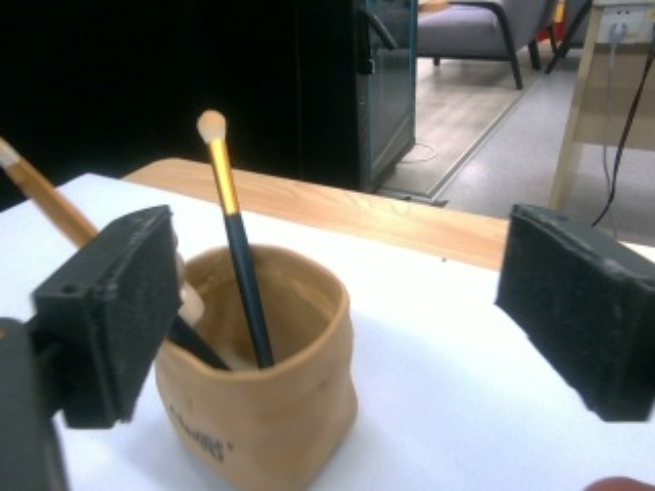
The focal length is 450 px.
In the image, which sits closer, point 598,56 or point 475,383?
point 475,383

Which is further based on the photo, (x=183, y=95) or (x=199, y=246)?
(x=183, y=95)

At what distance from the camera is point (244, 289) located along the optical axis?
0.580ft

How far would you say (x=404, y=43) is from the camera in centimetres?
174.5

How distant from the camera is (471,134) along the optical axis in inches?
93.83

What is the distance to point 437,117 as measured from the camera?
2666 mm

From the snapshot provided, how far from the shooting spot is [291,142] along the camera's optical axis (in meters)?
1.35

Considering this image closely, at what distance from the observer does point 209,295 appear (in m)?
0.19

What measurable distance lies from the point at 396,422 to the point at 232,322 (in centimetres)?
8.7

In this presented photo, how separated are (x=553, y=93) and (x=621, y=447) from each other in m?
3.13

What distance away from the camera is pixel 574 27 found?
3.13 meters

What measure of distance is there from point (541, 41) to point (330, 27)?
297.2 centimetres

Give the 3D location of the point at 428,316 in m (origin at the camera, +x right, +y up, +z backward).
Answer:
(0.058, -0.040, -0.257)

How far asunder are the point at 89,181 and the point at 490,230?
40.0cm

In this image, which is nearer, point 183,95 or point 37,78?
point 37,78

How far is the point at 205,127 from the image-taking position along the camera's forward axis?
0.629ft

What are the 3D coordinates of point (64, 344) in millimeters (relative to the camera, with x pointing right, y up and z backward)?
(-40, -15, -66)
